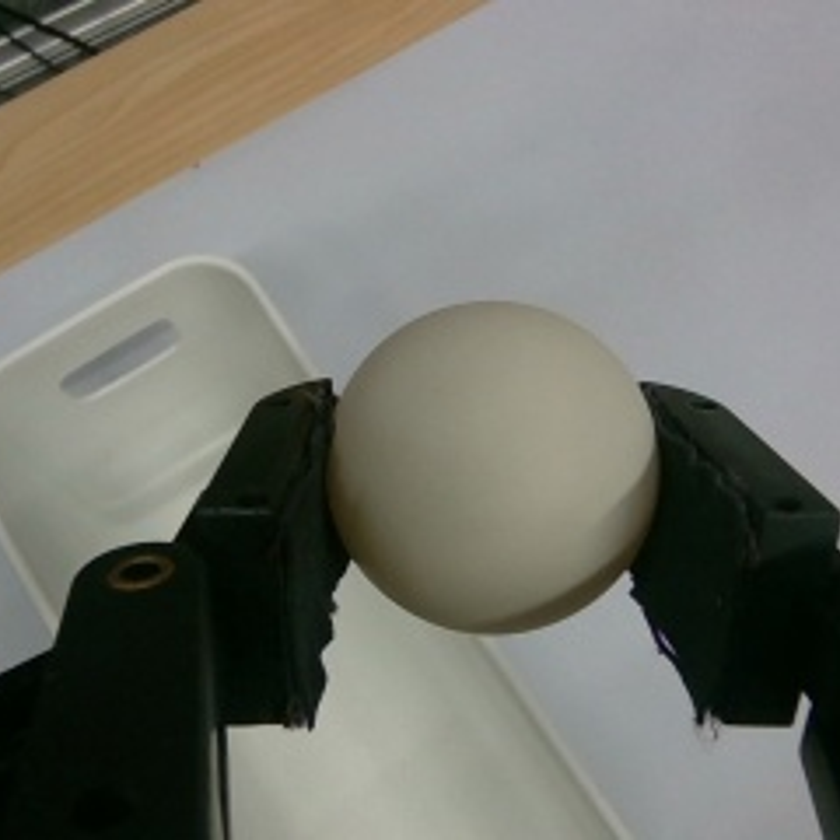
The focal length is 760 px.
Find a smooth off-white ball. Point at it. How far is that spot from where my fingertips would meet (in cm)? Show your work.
Where the fingertips would meet: at (477, 470), depth ≈ 11.4 cm
Smooth off-white ball: at (491, 481), depth ≈ 8.3 cm
Forward = object depth − fingertip depth = 8.3 − 11.4 = -3.1 cm
Right of the fingertips ≈ -0.1 cm
Down from the fingertips ≈ -0.1 cm
Total distance = √(forward² + right² + down²) = √((-3.1)² + (-0.1)² + (-0.1)²) = 3.1 cm
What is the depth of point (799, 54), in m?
0.359
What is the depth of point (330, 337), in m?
0.320
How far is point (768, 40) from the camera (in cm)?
36.1
